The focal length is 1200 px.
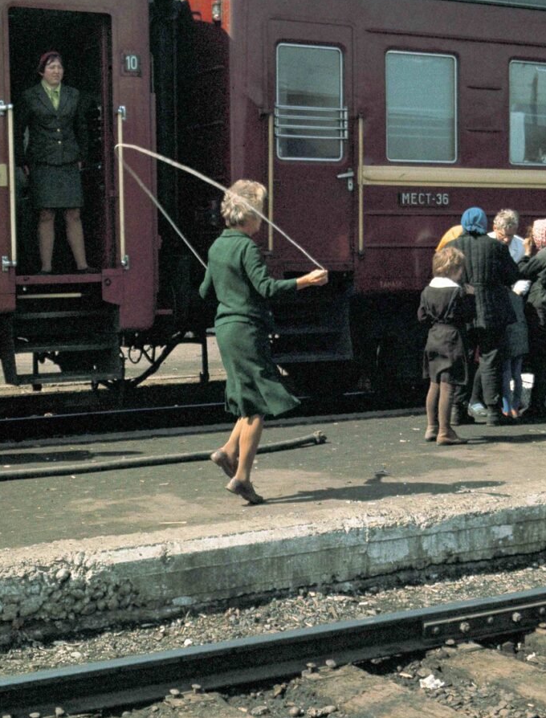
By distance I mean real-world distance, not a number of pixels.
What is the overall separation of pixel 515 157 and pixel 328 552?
655 cm

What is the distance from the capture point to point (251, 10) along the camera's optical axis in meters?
9.64

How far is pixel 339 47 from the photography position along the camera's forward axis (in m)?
10.0

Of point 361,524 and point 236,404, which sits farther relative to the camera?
point 236,404

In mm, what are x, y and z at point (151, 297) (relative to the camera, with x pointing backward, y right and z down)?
(-9393, -950, -480)

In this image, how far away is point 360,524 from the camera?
546 centimetres

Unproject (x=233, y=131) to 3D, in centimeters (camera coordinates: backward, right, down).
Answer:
(-972, -32, -184)

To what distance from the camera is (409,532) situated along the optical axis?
5.59 metres

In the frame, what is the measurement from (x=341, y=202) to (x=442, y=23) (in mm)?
1826

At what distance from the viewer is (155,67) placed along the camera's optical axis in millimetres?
10144

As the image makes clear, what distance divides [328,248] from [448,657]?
588 cm

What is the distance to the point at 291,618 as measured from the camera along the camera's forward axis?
504cm

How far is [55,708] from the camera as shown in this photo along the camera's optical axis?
4.02 metres

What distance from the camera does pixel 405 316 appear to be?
10918mm

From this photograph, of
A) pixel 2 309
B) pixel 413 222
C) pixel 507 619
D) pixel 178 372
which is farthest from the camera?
pixel 178 372

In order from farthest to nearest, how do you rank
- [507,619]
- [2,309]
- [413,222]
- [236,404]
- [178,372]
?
1. [178,372]
2. [413,222]
3. [2,309]
4. [236,404]
5. [507,619]

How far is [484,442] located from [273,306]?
7.81 feet

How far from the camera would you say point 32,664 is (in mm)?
4495

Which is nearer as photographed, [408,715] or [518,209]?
[408,715]

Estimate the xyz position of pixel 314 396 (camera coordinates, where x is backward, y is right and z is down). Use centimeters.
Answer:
(-1162, 40, 36)

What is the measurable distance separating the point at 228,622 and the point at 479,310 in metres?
4.61

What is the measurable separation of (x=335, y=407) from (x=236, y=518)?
204 inches

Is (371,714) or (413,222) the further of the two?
(413,222)
